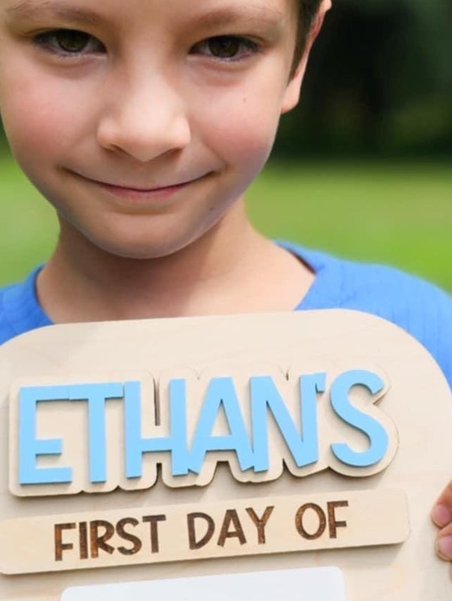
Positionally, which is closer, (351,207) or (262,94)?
(262,94)

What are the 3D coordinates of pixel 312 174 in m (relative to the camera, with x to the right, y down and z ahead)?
(1.28, -1.87, 17.73)

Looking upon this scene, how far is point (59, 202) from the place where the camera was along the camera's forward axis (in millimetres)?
1013

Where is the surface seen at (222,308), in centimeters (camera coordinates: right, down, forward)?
(0, 1, 116)

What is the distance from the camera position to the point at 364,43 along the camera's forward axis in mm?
22913

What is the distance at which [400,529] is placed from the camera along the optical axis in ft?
3.03

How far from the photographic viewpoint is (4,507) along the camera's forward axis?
3.00 feet

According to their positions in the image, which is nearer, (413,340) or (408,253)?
(413,340)

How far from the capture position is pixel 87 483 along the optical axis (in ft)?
3.00

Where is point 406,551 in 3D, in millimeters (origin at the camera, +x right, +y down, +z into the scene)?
(141, 197, 924)

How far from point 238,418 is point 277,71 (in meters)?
0.30

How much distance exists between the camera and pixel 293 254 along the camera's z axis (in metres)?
1.27

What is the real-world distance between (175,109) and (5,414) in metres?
0.28

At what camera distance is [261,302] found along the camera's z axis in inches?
45.9

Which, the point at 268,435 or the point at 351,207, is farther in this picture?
the point at 351,207

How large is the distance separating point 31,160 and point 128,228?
0.10m

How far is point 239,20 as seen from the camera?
955 millimetres

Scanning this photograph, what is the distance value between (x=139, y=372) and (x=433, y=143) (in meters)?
21.9

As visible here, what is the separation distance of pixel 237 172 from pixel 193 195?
4cm

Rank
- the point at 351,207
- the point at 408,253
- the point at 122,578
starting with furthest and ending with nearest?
the point at 351,207
the point at 408,253
the point at 122,578

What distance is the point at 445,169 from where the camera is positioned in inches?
741

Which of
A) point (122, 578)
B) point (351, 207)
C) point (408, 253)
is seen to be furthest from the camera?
point (351, 207)

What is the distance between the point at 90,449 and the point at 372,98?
2308cm
